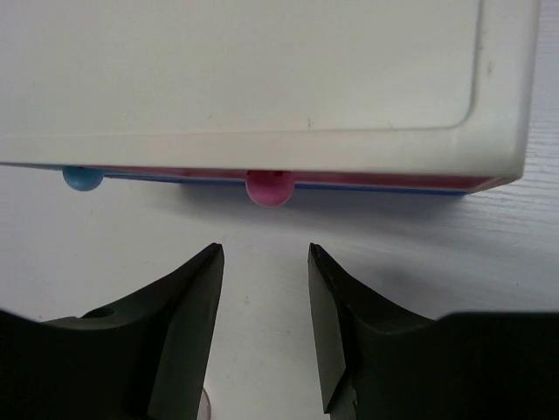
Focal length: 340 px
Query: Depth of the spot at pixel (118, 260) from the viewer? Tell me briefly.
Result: 0.342 metres, roughly.
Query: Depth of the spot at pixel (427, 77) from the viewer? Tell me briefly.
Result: 0.071 metres, roughly.
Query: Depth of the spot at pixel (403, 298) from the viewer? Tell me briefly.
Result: 0.226 metres, roughly.
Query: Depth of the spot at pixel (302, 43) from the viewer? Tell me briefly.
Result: 0.083 metres, roughly.
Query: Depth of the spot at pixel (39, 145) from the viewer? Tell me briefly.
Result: 0.131 metres, roughly.
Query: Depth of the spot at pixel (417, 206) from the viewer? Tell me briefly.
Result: 0.222 metres, roughly.
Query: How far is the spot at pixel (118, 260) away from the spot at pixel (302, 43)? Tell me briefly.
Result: About 0.320 metres, straight-line.
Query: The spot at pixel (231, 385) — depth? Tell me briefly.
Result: Close to 0.286 metres.
